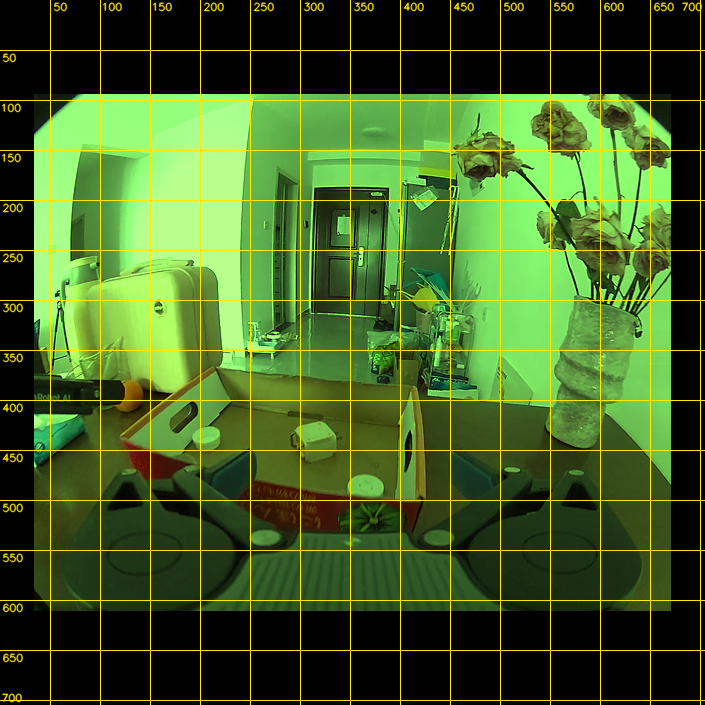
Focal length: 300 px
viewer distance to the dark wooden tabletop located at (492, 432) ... 0.4 m
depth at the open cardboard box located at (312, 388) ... 0.4 m
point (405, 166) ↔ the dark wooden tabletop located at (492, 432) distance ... 4.6 m
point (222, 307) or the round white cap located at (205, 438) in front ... the round white cap located at (205, 438)
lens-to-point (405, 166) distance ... 3.6 m
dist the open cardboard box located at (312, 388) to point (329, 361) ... 2.5 m
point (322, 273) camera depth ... 4.6 m
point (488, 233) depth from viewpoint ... 1.6 m
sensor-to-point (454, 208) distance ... 2.4 m
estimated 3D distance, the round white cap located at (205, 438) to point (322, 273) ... 4.6 m
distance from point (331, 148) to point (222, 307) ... 3.0 m
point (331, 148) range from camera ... 3.4 m
